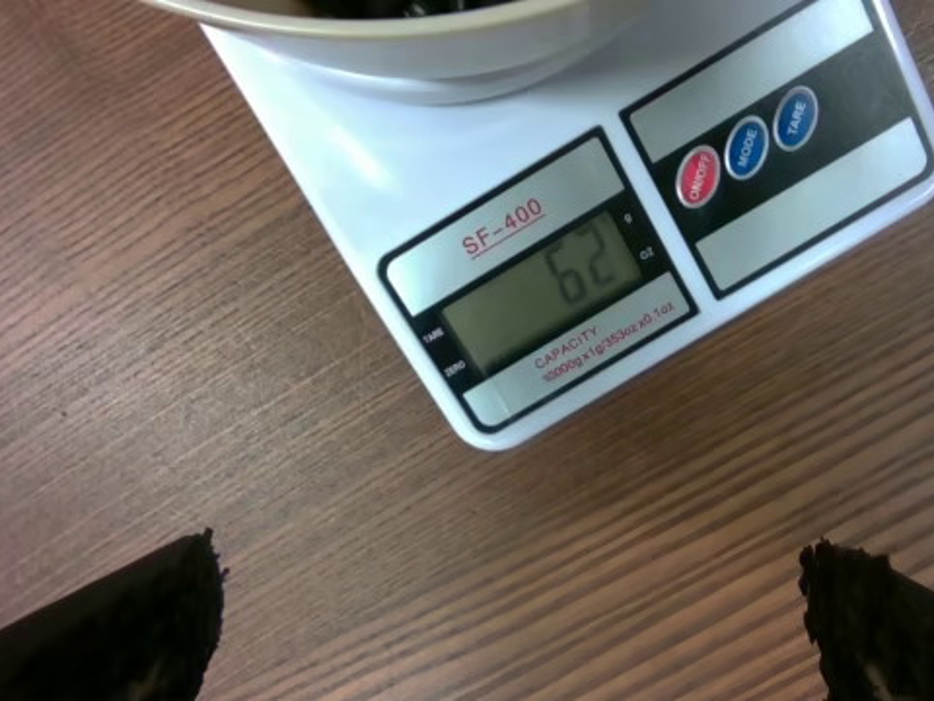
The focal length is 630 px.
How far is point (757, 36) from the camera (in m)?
0.16
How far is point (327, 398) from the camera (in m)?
0.19
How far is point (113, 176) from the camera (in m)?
0.18
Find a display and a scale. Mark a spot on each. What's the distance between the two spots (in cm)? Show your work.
Display: at (580, 271), depth ~ 16.5 cm
Scale: at (569, 221), depth ~ 16.2 cm
Gap across the image ~ 1.3 cm
Depth gap = 16.5 - 16.2 = 0.3 cm
Total distance = sqrt(gap across the image**2 + depth gap**2) = sqrt(1.3**2 + 0.3**2) = 1.3 cm
